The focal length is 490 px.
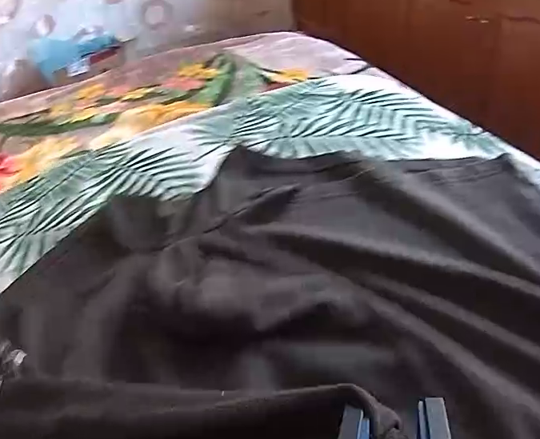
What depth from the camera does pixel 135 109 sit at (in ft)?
3.463

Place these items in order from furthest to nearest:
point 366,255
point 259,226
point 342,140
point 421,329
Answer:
point 342,140, point 259,226, point 366,255, point 421,329

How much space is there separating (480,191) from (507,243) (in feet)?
0.202

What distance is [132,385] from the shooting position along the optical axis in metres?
0.196

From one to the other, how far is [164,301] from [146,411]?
6.0cm

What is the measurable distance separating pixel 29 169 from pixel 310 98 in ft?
2.345

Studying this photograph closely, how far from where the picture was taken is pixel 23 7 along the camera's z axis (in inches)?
63.10

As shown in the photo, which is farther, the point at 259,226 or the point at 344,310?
the point at 259,226

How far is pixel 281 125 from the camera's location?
400 millimetres

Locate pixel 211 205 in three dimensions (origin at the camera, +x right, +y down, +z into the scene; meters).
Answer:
(-0.036, -0.009, 0.305)

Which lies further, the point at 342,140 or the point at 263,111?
the point at 263,111

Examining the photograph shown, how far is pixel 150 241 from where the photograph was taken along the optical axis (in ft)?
0.922

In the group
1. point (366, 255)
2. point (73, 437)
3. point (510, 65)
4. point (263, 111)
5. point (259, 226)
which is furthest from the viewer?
point (510, 65)

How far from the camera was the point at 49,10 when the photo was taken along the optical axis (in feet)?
5.459

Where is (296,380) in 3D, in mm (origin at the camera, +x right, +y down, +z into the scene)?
(10, 66, 198)

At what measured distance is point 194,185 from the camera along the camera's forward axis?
0.344 meters

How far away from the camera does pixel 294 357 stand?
206 mm

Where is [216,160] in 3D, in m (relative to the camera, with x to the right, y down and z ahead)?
(-0.041, -0.044, 0.367)

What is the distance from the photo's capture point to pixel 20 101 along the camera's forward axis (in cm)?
122.7

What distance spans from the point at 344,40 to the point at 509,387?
1.878m

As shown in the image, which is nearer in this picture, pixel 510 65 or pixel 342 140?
pixel 342 140

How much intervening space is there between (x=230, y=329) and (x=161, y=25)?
1909 millimetres

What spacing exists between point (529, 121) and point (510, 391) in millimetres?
1297
